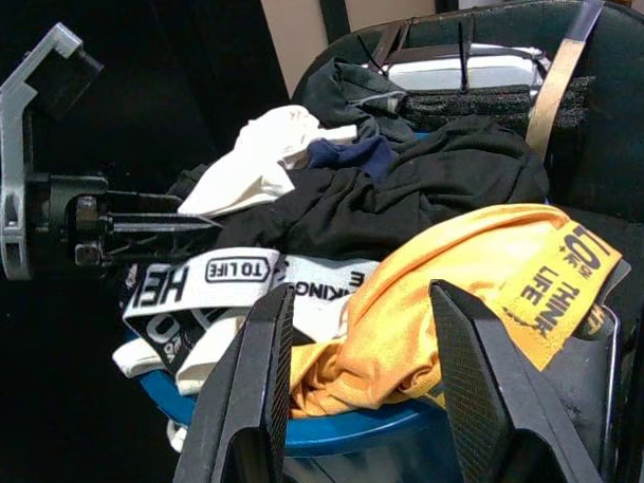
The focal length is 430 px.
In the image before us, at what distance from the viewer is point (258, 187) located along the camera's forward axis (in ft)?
0.961

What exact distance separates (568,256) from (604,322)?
3.4 cm

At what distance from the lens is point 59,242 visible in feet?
0.715

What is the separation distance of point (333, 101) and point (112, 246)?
9.06 inches

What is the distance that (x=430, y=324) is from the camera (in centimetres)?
19.0

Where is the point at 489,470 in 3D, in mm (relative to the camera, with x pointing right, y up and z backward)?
(29, -40, -75)

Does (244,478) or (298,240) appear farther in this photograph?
(298,240)

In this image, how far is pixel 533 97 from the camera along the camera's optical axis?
13.25 inches

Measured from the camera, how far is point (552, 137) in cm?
33.1

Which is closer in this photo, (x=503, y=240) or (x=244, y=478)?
(x=244, y=478)

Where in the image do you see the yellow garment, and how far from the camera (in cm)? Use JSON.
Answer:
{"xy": [477, 277], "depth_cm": 19.7}

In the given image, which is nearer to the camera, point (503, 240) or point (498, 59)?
point (503, 240)

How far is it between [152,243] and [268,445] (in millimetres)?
197

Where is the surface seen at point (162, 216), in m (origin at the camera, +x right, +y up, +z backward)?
(-0.093, 0.015, -0.250)

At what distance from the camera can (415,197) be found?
245mm

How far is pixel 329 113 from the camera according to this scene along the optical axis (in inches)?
14.96

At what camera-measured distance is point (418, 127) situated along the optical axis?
0.389 meters

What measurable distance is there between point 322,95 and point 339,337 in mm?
241
